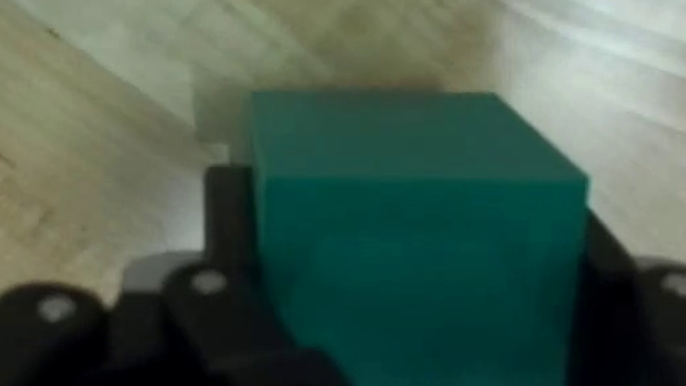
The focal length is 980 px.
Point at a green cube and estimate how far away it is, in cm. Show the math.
Location: (415, 310)
Edges: (262, 273), (578, 273)
Size in pixels = 578 - 262 = 316 px
Physical size ≈ 4.5 cm
Depth = focal length · physical size / size in pixels = 980 · 4.5 / 316 = 14.0 cm
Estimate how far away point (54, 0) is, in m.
0.178
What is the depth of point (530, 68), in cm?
18.2
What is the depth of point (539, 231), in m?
0.132
